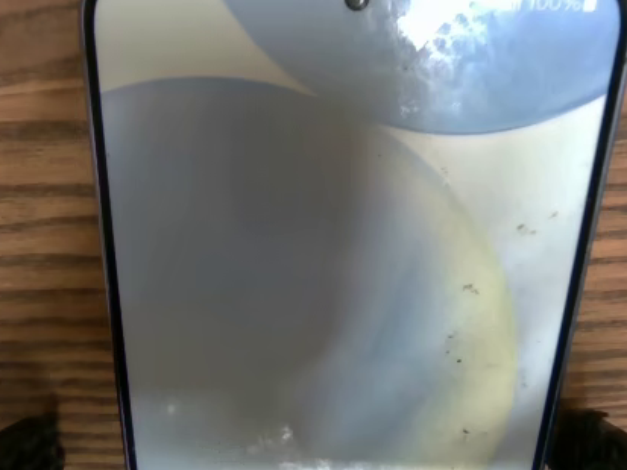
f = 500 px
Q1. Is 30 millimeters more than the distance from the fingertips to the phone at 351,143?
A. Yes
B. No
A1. B

